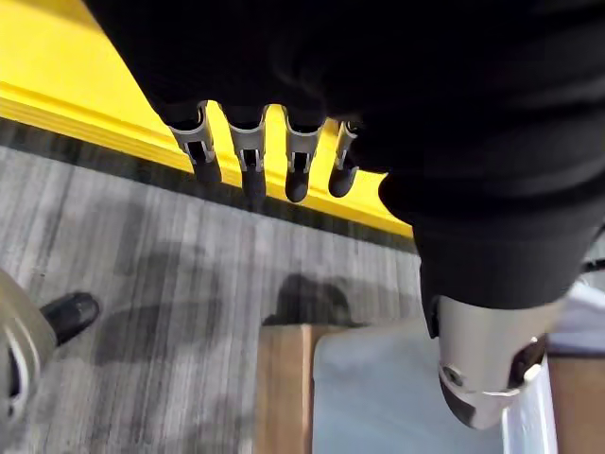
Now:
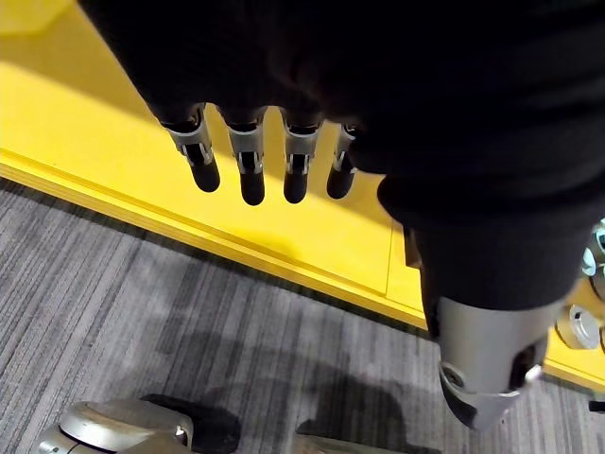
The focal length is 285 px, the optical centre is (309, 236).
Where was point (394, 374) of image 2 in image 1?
[339, 271]
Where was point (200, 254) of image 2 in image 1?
[143, 178]
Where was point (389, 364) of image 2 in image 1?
[334, 264]
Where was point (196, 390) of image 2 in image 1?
[163, 303]
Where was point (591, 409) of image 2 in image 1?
hidden
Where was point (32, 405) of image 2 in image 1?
out of view
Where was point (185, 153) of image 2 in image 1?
on the gripper
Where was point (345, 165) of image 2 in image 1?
on the gripper
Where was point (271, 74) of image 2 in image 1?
on the gripper
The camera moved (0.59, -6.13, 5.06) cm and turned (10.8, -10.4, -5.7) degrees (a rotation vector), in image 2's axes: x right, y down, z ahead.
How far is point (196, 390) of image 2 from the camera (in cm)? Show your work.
In image 1: (163, 303)
Lens distortion: small
Without the rotation = (163, 303) rotated by (-10.8, 10.4, 5.7) degrees = (209, 343)
Disparity in y = 343 - 390 = -47 px
Pixels from centre = 343 - 236 = 107 px
Depth = (focal length · move down - pixels from centre · move ahead) / disparity = (285 · (-6.13) - 107 · 5.06) / (-47) = (-1747.05 - 541.42) / (-47) = -2288.47 / (-47) = 48.7 cm
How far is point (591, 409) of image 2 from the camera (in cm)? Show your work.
In image 1: hidden, so can't triangulate
Depth by eye ≈ 81.1 cm
